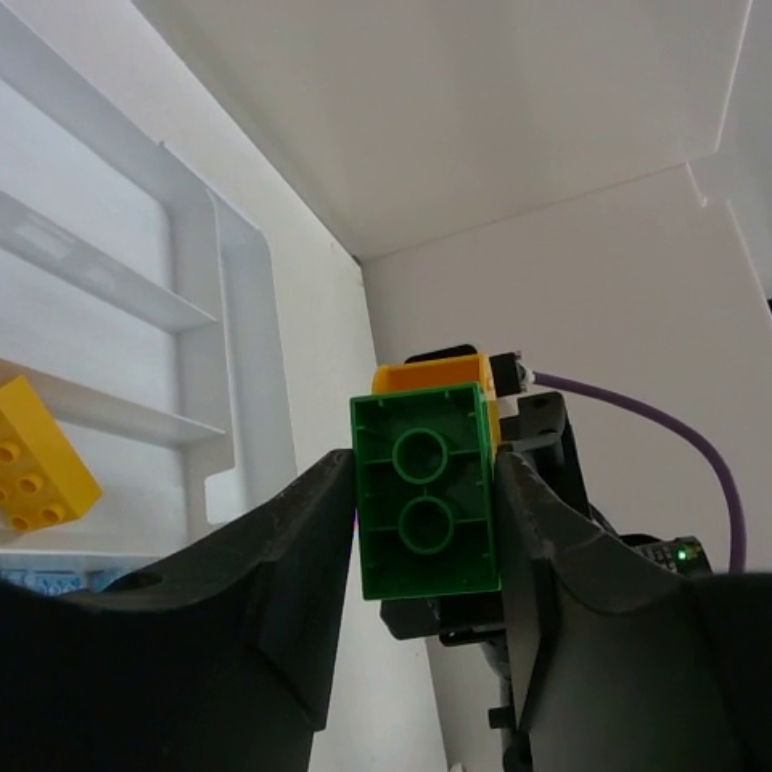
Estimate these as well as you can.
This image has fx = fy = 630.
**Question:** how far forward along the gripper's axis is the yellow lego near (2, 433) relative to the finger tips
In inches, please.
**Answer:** That'd be 2.5 inches.

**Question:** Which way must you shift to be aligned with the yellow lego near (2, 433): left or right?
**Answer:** Confirmed: left.

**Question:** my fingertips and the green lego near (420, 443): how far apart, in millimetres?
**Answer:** Close to 6 millimetres.

